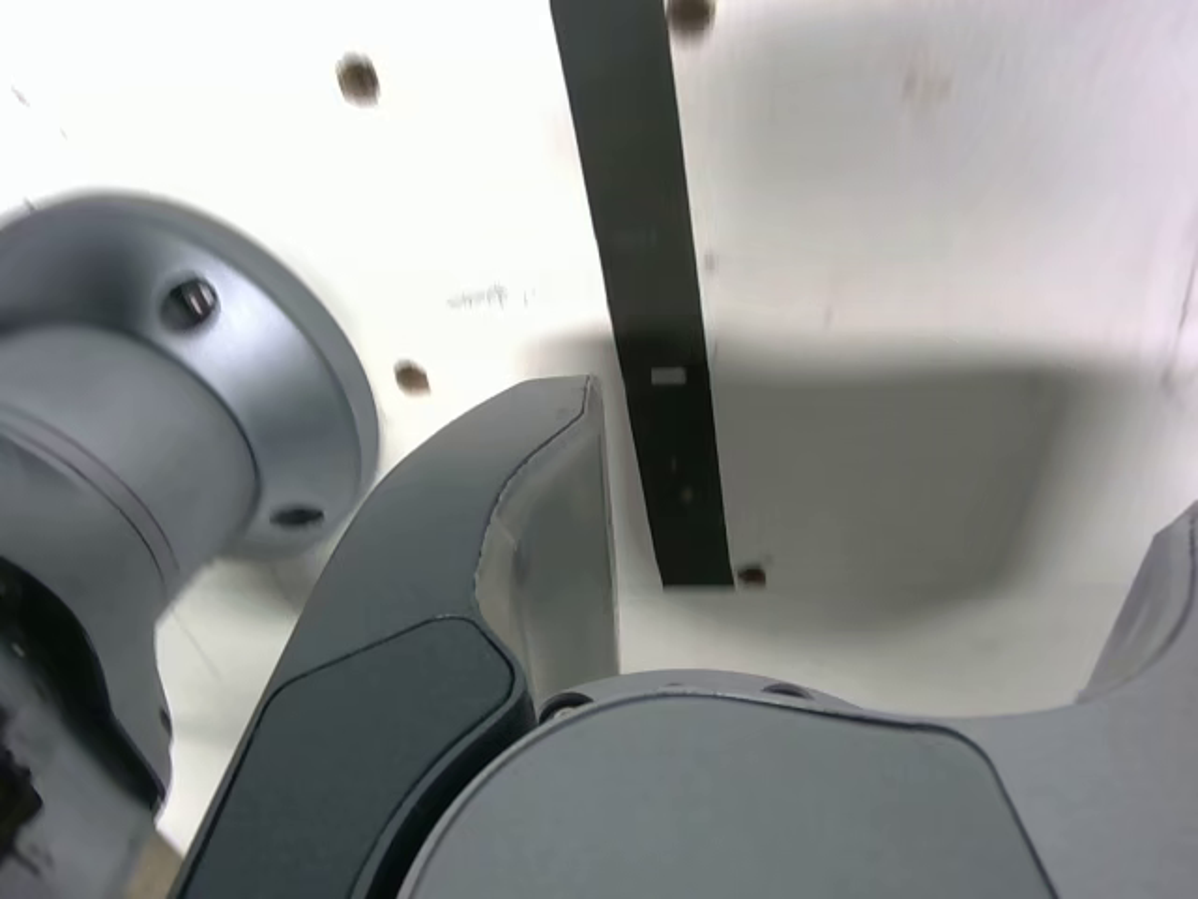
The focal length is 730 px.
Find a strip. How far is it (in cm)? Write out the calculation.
Location: (656, 319)
Endpoints: (606, 299), (696, 282)
Size in the image = sqrt((696 - 606)**2 + (299 - 282)**2) = 92 px
Actual size ~ 2.0 cm
Distance from the camera = focal length * actual size / size in the image = 730 * 2.0 / 92 = 15.9 cm
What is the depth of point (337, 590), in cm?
8.0
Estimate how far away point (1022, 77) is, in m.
0.122
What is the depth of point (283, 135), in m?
0.149
